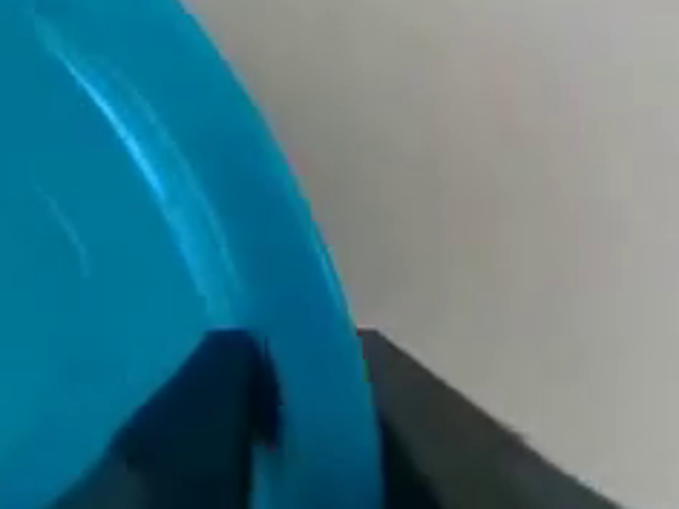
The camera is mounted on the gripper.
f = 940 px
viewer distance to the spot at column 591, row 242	16.4 cm
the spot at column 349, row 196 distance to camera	16.4 cm
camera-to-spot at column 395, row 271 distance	16.7 cm
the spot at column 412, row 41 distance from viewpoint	15.6 cm
